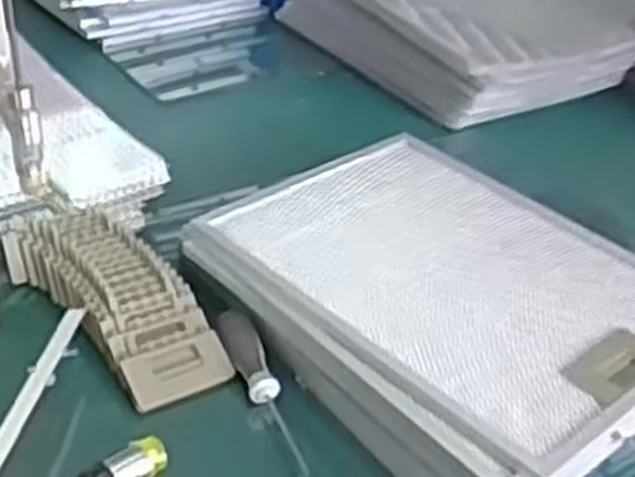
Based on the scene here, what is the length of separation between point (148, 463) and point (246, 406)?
4.52 inches

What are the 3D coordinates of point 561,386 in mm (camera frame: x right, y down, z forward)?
(166, 99, 766)

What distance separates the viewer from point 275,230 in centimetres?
86.3

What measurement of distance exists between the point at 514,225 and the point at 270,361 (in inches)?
10.23

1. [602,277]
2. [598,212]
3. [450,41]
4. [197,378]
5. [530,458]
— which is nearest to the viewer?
[530,458]

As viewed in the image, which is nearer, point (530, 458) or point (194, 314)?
point (530, 458)

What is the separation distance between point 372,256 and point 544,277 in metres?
0.141

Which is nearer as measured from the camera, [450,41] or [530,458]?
[530,458]

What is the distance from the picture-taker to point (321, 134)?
4.099ft

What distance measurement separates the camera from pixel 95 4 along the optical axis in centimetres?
124.0

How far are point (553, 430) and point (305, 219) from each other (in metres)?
0.262

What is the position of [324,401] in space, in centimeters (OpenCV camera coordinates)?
(0.3, 12.1, 80.3)

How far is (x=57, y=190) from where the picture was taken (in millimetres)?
906

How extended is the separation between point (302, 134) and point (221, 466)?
22.09 inches

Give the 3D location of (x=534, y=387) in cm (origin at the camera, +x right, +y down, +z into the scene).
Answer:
(14.7, 10.0, 76.2)

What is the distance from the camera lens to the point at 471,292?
0.841 metres

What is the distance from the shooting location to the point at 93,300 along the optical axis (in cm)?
81.7

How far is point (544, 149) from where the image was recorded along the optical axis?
1.379 metres

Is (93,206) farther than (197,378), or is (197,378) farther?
(93,206)

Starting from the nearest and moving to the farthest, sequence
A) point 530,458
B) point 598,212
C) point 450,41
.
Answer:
point 530,458, point 450,41, point 598,212

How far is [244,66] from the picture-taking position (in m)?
1.430

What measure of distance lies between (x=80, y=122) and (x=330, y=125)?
0.366 metres

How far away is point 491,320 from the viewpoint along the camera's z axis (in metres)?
0.814
